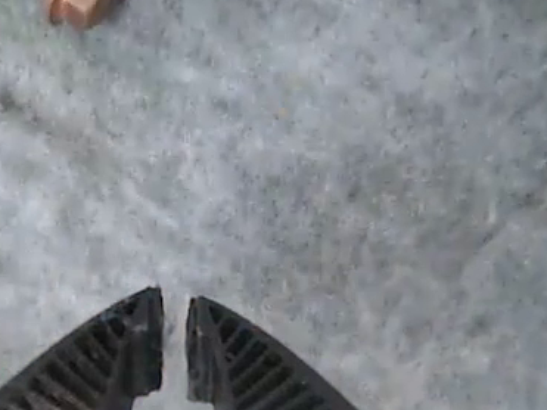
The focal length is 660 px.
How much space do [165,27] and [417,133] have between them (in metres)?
0.068

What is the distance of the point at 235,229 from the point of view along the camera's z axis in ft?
0.548

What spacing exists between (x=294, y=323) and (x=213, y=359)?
0.060m

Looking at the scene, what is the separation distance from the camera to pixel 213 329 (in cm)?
11.9

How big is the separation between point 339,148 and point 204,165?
3.4 cm

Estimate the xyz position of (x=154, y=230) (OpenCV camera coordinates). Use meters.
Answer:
(-0.030, 0.006, 0.164)

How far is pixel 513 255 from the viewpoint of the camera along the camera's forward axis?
0.577ft

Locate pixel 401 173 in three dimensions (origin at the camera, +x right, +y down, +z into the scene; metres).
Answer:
(0.032, -0.008, 0.170)

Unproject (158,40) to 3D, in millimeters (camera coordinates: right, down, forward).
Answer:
(-28, -40, 159)

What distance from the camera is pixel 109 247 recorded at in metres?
0.163

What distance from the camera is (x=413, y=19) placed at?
166 millimetres

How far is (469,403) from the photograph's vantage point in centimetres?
17.9

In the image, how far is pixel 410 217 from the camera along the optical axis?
0.172 meters

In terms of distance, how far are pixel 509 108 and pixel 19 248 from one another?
4.99 inches

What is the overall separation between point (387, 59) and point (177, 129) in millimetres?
54

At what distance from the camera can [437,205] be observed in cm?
17.2

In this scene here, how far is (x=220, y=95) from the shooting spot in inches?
6.40
